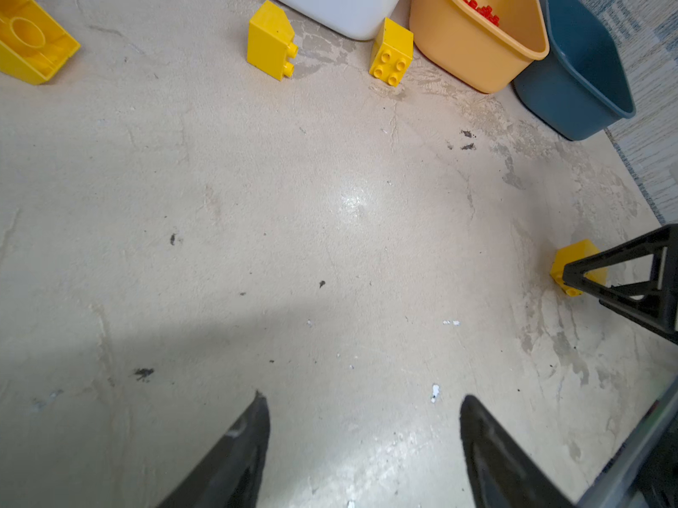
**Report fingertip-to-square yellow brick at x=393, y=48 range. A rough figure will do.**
0.28 meters

